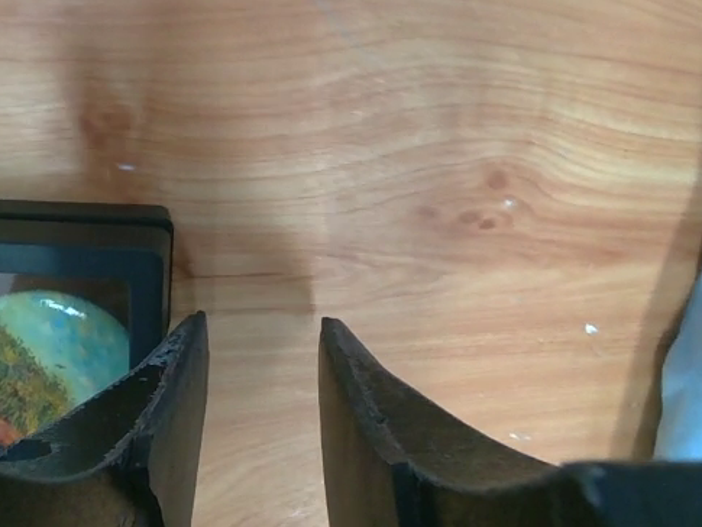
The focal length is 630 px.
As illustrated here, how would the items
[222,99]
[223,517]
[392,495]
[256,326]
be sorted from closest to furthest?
[392,495]
[222,99]
[256,326]
[223,517]

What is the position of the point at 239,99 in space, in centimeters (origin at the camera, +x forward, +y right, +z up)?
(13.0, -2.4, 3.5)

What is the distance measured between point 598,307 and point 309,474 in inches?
3.70

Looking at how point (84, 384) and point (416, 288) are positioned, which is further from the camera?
point (416, 288)

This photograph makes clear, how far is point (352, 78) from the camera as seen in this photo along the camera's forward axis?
0.136 meters

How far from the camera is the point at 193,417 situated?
116 mm

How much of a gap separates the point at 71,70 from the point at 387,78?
0.066 meters

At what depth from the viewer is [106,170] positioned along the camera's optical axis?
0.422ft

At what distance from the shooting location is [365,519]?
80mm

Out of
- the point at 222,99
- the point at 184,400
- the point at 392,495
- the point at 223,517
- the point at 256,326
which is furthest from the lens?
the point at 223,517

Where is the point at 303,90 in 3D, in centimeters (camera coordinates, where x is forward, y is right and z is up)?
(13.4, -1.1, 3.7)

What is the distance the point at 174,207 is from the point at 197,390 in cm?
4.1

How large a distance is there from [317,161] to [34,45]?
6.3 cm

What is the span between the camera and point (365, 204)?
0.491ft

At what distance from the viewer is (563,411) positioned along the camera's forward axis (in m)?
0.198

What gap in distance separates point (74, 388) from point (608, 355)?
5.83 inches

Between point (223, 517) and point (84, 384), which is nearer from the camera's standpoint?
point (84, 384)

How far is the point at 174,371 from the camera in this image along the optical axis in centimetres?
10.4

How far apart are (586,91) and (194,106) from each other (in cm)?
9.1

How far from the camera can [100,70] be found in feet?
0.393

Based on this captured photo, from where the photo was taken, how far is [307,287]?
0.508ft

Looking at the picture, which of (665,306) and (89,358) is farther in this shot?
(665,306)

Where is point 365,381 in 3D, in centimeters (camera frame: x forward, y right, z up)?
(10.6, 0.2, -2.0)
